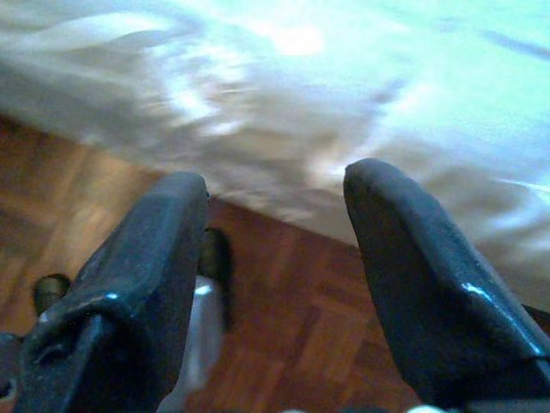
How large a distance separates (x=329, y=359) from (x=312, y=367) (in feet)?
0.128

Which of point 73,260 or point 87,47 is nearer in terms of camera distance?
point 87,47

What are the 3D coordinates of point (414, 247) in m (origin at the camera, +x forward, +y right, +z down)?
(0.063, 0.026, 0.008)

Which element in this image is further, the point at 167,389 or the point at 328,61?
the point at 328,61

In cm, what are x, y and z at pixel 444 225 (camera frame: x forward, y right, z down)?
(6.3, 3.2, 0.4)

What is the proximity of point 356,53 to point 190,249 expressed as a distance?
0.177 meters

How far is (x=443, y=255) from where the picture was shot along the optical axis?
0.193 ft

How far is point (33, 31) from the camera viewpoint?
0.236 m

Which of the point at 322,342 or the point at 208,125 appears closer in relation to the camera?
the point at 208,125

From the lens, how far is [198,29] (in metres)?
0.216

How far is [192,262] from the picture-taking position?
78mm

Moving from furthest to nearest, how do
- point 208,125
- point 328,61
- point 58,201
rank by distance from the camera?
point 58,201 → point 208,125 → point 328,61

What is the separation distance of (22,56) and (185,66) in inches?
5.18

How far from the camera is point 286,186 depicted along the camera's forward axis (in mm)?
282

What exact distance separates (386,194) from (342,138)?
0.154 meters

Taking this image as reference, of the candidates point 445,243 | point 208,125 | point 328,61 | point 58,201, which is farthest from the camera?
point 58,201

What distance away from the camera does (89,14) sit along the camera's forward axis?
0.221 m

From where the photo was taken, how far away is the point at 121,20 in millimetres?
220

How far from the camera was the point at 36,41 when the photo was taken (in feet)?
0.789

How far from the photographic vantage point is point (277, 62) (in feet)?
0.697

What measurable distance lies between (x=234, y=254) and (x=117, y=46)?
496 millimetres

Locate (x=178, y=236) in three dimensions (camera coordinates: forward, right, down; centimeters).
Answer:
(6.5, -1.8, 0.6)

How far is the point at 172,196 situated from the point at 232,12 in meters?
0.180
